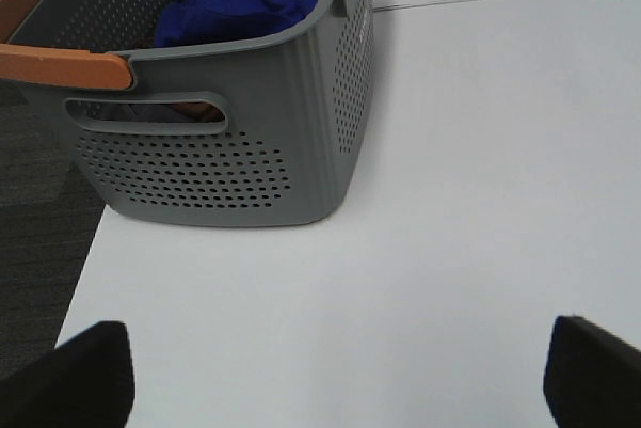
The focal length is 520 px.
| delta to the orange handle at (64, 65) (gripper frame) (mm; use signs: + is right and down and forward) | (-170, -43, 250) |
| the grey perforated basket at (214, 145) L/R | left |
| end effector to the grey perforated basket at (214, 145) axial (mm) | 281 |
